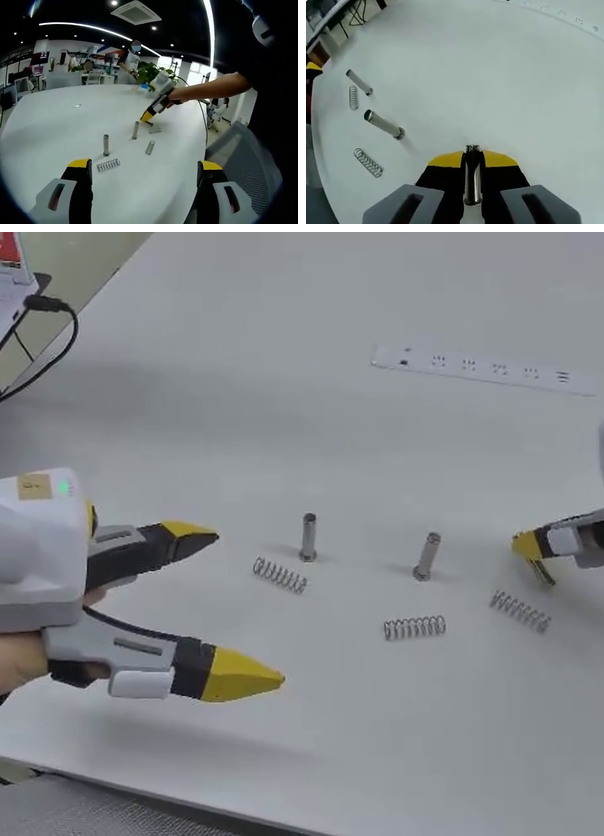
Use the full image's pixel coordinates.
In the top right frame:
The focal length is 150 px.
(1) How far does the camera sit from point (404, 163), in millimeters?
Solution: roughly 160 mm
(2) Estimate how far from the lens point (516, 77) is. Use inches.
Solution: roughly 6.7 in
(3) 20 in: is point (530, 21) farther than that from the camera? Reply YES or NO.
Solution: NO
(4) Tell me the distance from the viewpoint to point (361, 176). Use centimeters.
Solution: roughly 16.5 cm
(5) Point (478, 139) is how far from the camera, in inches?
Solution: roughly 6.0 in
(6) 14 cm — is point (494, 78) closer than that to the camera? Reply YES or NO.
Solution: NO
